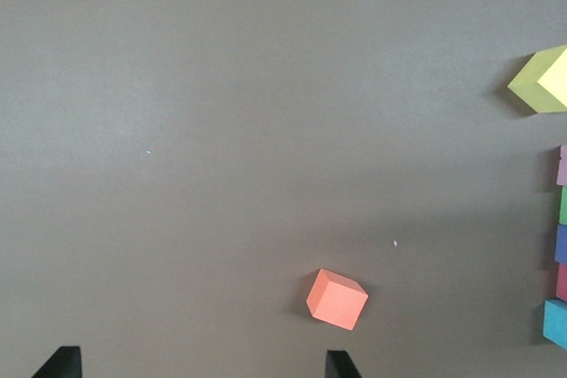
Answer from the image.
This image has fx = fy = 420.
Someone behind the camera has a finger on the orange block near column 337, row 298. Should I tell them to slide it left or right to reach the blue block near column 553, row 319? Format: JSON
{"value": "right"}
If a divider were set up midway between the orange block near column 337, row 298 and the blue block near column 553, row 319, which compartment would the blue block near column 553, row 319 end up in, from the camera's view: right or left? Format: JSON
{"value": "right"}
If your eyes travel down the frame, which of the blue block near column 553, row 319 or the yellow block near column 541, row 84 is the final one they meet? Format: JSON
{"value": "the blue block"}
If the yellow block near column 541, row 84 were knocked straight sideways toward the farther of the photo's left and right edges, which edge would it head for, right or left? Format: JSON
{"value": "left"}
